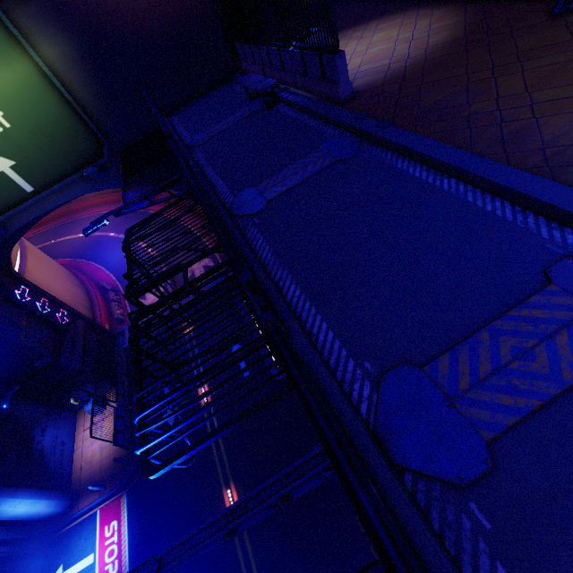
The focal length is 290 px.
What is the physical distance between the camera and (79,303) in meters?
24.7

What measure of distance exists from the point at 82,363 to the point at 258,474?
1387 centimetres

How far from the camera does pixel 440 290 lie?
3.42m

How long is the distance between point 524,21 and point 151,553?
24.1 meters

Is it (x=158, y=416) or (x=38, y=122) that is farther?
(x=158, y=416)

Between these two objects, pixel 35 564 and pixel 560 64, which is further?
pixel 35 564

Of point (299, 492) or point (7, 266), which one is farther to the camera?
point (7, 266)

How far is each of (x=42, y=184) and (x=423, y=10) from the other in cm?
1571

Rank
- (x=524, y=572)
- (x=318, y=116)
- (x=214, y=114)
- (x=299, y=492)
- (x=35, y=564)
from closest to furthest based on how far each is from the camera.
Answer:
(x=524, y=572) < (x=299, y=492) < (x=318, y=116) < (x=214, y=114) < (x=35, y=564)

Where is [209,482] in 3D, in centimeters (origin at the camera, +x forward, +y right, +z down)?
(1534, -410, 1047)

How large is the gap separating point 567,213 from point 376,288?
232 cm

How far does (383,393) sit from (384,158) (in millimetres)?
4371

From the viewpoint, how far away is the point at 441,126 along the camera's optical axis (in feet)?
17.1

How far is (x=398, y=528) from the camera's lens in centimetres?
213

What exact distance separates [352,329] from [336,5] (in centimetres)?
1839

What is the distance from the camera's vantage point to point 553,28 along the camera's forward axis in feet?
19.7

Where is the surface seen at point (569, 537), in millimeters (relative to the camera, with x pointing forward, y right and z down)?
(1991, 1969, 1745)

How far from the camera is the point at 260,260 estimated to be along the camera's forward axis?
4.84m

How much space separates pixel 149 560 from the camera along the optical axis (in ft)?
8.65

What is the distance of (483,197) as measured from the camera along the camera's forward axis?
160 inches

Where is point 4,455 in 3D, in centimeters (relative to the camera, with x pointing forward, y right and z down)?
(1542, -1516, 908)

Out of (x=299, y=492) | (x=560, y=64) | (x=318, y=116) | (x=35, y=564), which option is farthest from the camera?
(x=35, y=564)

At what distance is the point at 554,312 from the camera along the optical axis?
2.85 meters
